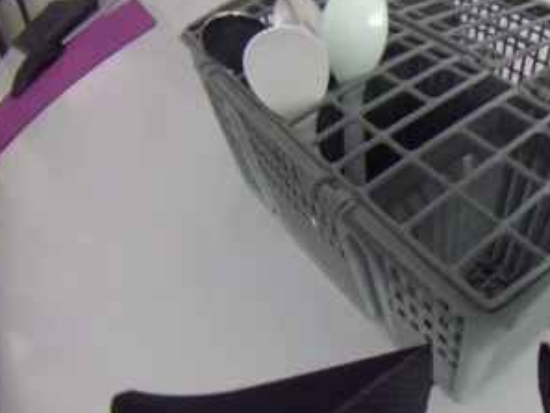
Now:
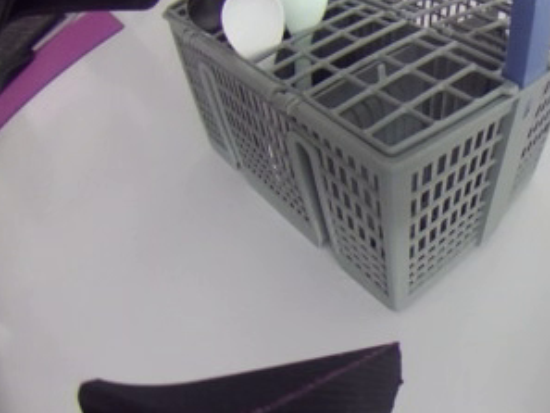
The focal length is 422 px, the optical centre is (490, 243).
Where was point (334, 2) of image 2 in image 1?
[393, 37]
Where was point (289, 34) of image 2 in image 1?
[336, 83]
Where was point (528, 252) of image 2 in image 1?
out of view
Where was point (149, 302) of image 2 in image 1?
[177, 362]
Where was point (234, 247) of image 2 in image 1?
[272, 307]
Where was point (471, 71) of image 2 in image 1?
out of view
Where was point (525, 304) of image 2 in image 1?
out of view
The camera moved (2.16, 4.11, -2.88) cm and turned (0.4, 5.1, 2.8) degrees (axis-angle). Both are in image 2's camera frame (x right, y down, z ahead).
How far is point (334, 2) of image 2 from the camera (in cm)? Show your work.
Same point in image 1: (393, 37)
Lens distortion: too large to triangulate
Depth ≈ 17.5 cm
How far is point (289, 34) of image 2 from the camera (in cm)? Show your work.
Same point in image 1: (336, 83)
Lens distortion: too large to triangulate
Depth ≈ 16.3 cm
